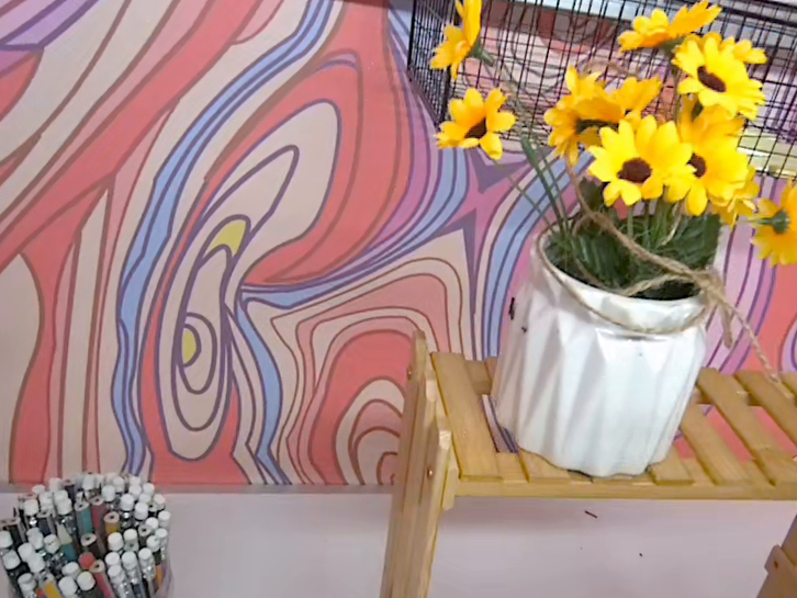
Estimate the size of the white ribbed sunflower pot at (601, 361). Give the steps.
Actual size ≈ 8.5 cm
Edges: (502, 340), (689, 401)
Size in the image = √((689 - 502)² + (401 - 340)²) = 197 px
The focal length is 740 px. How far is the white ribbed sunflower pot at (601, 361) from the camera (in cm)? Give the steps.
Distance = focal length · actual size / size in the image = 740 · 8.5 / 197 = 31.9 cm
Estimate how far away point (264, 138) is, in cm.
59.9
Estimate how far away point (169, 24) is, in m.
0.546
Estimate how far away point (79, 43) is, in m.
0.540
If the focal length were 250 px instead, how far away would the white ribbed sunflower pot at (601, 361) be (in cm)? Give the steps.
Distance = focal length · actual size / size in the image = 250 · 8.5 / 197 = 10.8 cm
